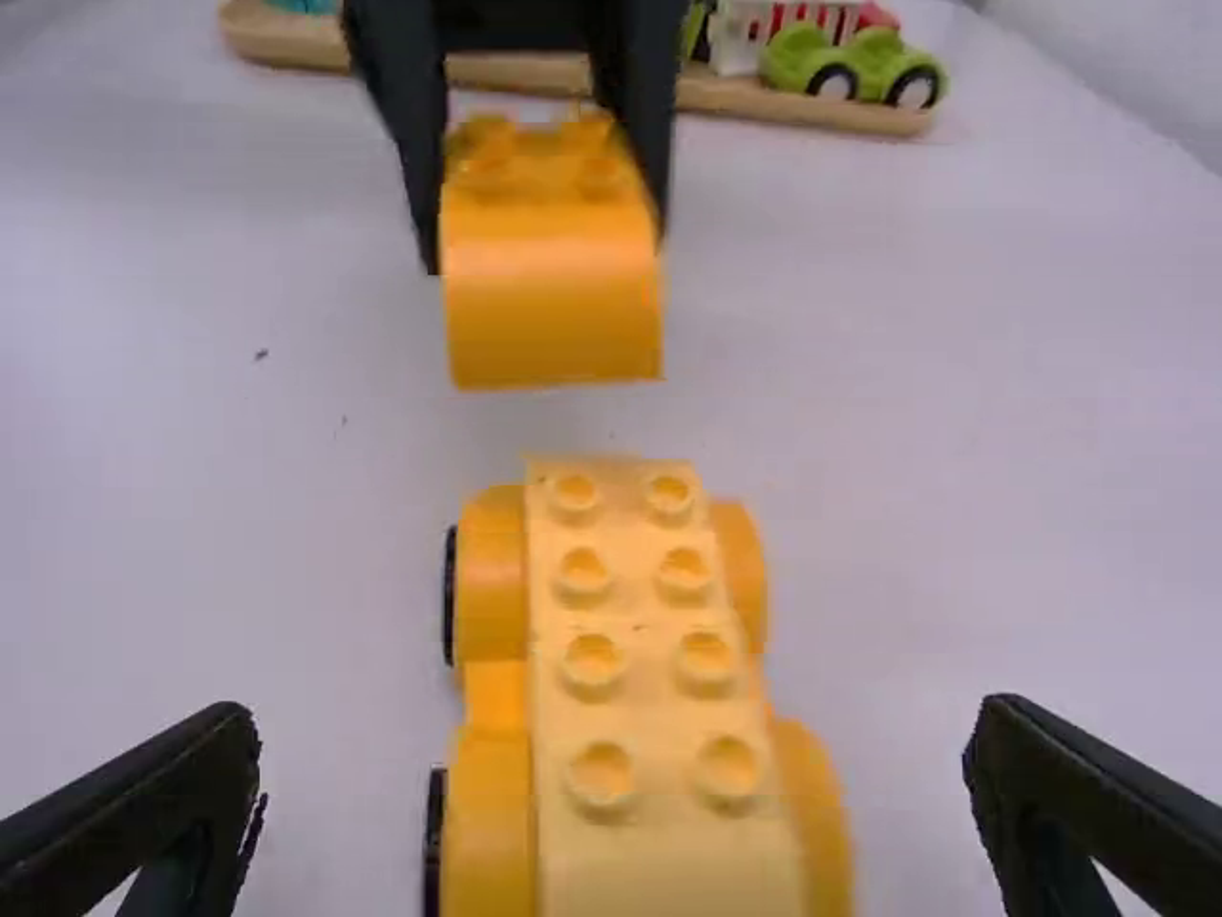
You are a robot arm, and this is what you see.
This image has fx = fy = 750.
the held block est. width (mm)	32
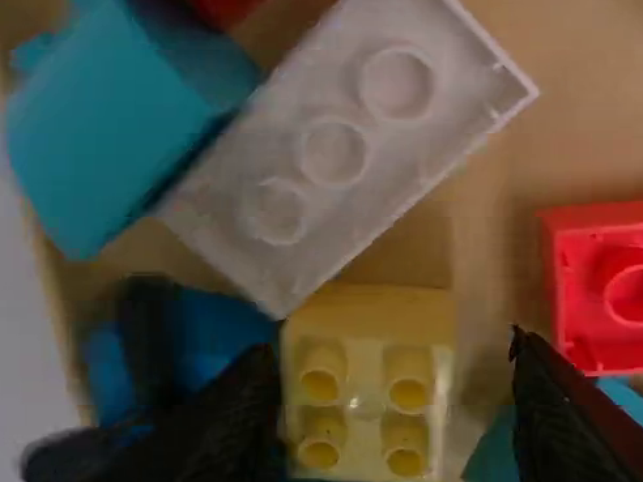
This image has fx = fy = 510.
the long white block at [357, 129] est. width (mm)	33
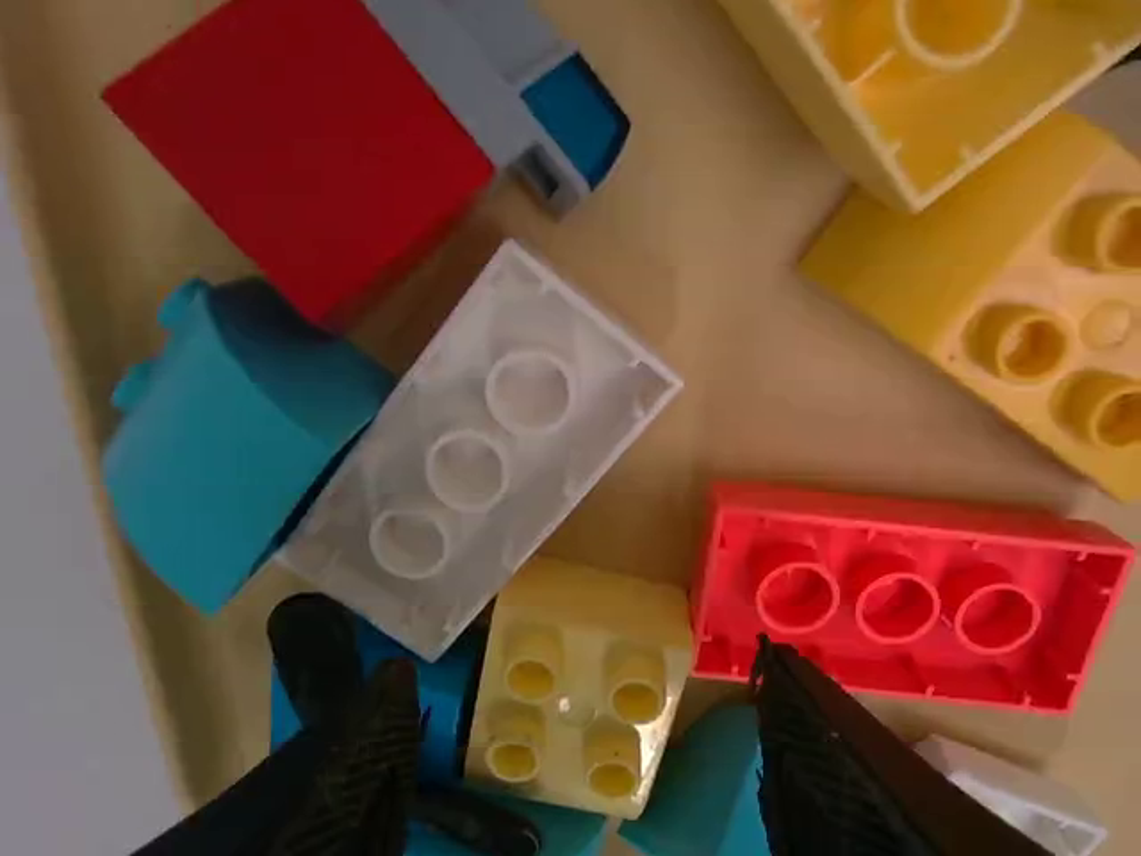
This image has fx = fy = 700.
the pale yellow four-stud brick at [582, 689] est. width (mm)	32
